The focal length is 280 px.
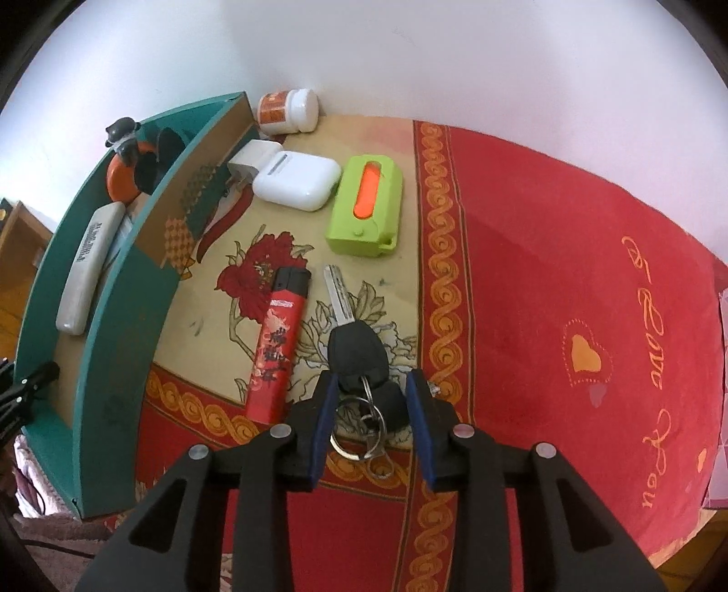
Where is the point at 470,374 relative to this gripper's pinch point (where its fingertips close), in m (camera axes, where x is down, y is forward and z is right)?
(-0.002, 0.002, 0.049)

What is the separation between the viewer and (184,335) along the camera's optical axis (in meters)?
0.143

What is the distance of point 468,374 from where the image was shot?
0.431ft

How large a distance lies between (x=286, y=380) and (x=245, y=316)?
4.6cm

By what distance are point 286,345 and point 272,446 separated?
0.067m

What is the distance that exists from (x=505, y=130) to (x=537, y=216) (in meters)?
0.092

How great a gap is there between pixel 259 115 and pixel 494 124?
0.198 meters

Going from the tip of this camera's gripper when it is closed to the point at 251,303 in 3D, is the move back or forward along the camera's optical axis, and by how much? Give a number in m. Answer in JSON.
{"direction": "forward", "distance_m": 0.020}

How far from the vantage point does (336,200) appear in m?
0.154

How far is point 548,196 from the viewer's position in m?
0.173

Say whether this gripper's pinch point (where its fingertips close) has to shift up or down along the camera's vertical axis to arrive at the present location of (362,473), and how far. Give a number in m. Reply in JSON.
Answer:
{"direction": "down", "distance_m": 0.043}

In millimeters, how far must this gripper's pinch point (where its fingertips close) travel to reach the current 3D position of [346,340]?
24

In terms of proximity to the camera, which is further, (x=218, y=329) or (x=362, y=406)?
(x=218, y=329)

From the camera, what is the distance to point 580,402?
0.121 meters

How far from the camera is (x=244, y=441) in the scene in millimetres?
122

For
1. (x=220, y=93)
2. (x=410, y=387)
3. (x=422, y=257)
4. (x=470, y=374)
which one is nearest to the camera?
(x=410, y=387)

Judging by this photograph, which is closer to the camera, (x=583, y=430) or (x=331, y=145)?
(x=583, y=430)

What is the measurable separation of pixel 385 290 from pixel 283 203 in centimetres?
8.8

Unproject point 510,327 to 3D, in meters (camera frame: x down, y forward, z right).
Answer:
(0.012, 0.139, 0.077)

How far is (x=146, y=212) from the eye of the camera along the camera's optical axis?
0.114 meters

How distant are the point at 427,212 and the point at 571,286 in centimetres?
10.7

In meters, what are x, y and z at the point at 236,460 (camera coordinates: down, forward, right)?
(0.045, 0.066, -0.039)

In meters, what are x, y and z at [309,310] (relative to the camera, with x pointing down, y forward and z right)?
(0.002, 0.147, -0.032)

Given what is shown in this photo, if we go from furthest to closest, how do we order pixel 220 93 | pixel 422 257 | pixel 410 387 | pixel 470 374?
pixel 220 93 > pixel 422 257 > pixel 470 374 > pixel 410 387

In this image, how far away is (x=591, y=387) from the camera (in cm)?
12.3

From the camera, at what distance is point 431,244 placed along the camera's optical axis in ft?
0.520

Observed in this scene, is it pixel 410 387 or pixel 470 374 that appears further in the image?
pixel 470 374
